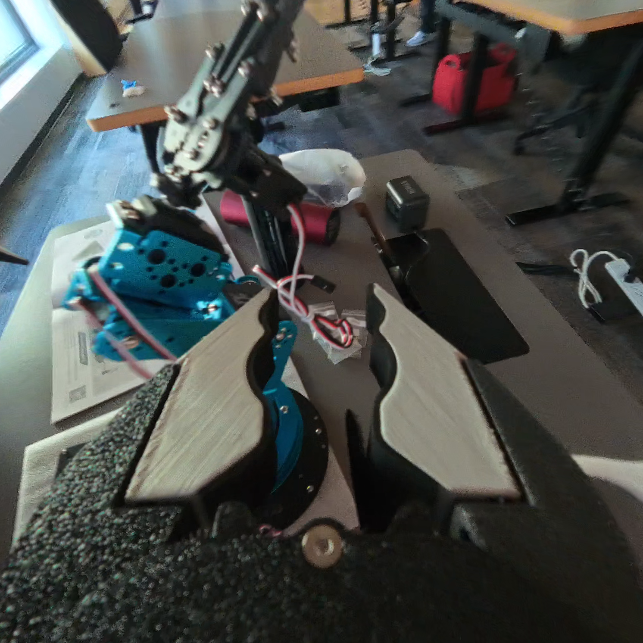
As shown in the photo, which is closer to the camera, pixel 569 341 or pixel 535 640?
pixel 535 640

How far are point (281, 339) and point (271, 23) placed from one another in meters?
0.15

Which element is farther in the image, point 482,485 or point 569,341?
point 569,341

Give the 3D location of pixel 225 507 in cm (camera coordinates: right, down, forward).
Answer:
(-1.6, 3.2, 6.0)

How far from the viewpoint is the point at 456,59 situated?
7.323ft

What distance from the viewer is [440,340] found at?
0.332 ft

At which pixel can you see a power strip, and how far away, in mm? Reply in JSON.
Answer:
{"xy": [634, 291], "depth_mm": 1119}

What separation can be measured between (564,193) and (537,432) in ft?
6.25

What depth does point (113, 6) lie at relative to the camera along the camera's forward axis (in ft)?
14.40

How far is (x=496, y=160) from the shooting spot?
1.97m

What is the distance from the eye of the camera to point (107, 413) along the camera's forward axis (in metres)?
0.42

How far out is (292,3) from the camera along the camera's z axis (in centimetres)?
13.0

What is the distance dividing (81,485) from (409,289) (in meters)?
0.47

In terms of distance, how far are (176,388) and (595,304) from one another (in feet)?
5.13

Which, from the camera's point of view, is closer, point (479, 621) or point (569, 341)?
point (479, 621)

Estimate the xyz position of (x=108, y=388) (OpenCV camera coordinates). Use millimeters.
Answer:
(-268, 85, 443)

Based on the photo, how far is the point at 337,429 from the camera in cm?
37.5

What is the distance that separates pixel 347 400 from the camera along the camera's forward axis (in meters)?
0.40
